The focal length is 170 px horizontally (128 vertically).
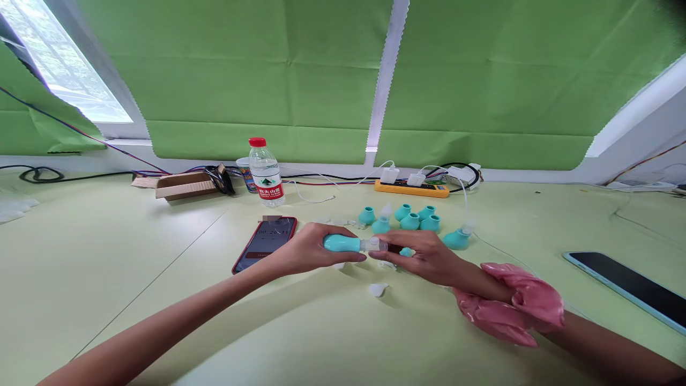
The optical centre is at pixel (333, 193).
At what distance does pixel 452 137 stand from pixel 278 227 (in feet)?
1.948

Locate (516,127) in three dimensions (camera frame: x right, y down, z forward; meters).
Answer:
(0.524, -0.252, 0.487)

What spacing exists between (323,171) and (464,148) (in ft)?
1.512

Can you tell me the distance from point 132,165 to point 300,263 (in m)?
0.798

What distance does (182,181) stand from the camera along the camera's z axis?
0.488 m

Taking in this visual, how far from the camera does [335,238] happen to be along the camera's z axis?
0.674ft

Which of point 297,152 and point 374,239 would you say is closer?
point 374,239

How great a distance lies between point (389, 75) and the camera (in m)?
0.437

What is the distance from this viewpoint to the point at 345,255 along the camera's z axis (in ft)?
0.643

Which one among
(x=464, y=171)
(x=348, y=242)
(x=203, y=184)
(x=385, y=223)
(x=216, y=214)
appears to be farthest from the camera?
(x=464, y=171)

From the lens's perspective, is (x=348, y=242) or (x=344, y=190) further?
(x=344, y=190)

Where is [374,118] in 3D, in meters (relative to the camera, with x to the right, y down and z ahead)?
(0.122, -0.300, 0.511)

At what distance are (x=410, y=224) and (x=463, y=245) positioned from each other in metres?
0.103

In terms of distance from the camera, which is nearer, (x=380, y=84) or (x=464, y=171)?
(x=380, y=84)

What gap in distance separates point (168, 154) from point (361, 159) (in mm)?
644

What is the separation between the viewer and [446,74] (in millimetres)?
405

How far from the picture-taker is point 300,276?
0.910ft

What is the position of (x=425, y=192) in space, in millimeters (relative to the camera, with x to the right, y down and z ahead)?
(284, -7, 525)

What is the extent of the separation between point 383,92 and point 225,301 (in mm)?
638

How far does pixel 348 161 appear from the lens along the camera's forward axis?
57.8cm

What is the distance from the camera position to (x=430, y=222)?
0.358 m

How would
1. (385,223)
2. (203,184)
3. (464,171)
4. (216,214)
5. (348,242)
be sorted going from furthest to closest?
(464,171), (203,184), (216,214), (385,223), (348,242)

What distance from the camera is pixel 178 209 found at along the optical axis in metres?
0.449
